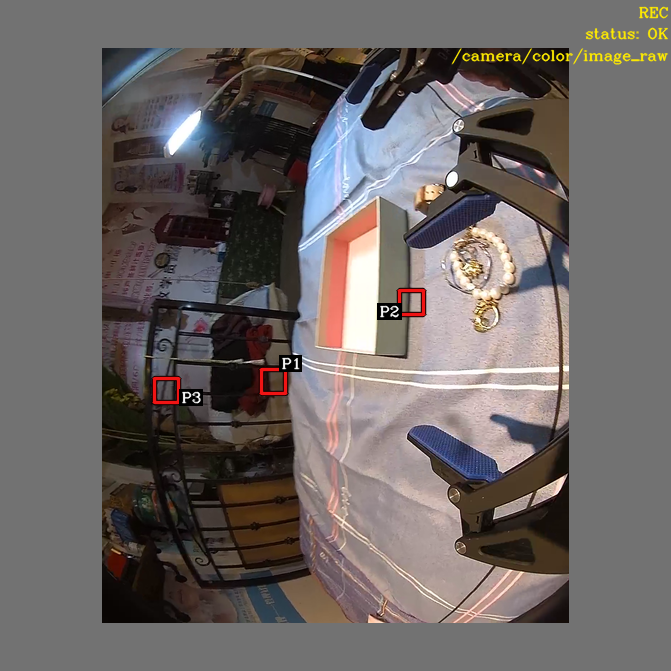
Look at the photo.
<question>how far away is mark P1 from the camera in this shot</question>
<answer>Depth: 1.3 meters.</answer>
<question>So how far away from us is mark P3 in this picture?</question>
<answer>Roughly 1.8 meters from the viewpoint.</answer>
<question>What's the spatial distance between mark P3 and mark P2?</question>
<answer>Best guess: 2.6 meters.</answer>
